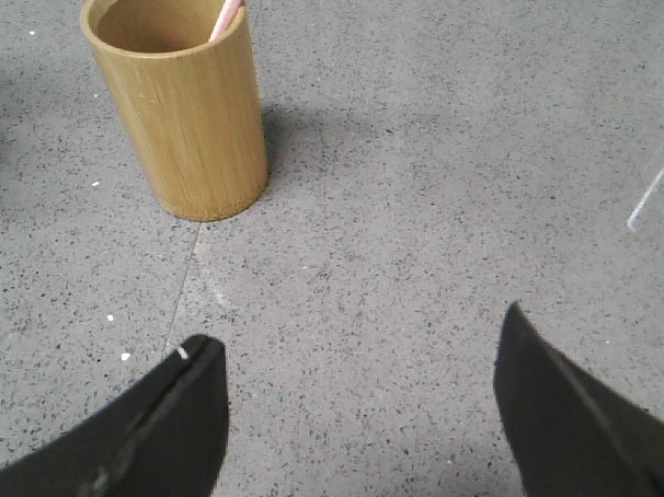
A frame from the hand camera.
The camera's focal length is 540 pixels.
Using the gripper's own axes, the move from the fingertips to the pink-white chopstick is 61 mm to the left, 79 mm up and 197 mm forward.
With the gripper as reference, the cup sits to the left.
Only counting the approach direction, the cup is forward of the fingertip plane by 176 mm.
